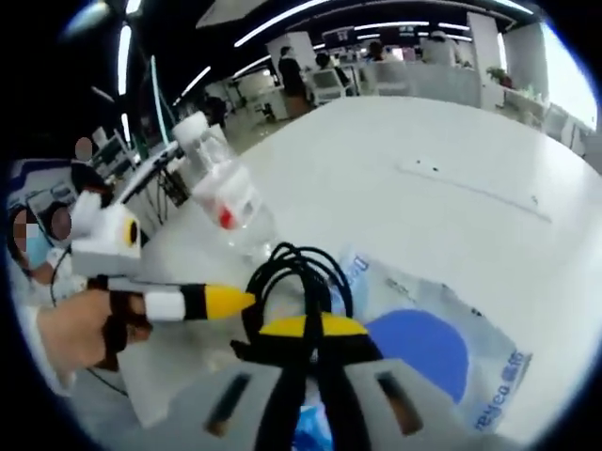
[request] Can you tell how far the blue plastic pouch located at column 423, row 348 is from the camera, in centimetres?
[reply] 11.0
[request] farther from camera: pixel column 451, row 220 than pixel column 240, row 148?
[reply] No
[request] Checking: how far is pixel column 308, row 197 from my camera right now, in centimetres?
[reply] 29.8
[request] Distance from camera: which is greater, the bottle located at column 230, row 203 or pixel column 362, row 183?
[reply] pixel column 362, row 183
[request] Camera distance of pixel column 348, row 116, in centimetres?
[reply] 54.8
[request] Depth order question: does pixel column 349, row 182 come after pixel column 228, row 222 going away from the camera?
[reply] Yes
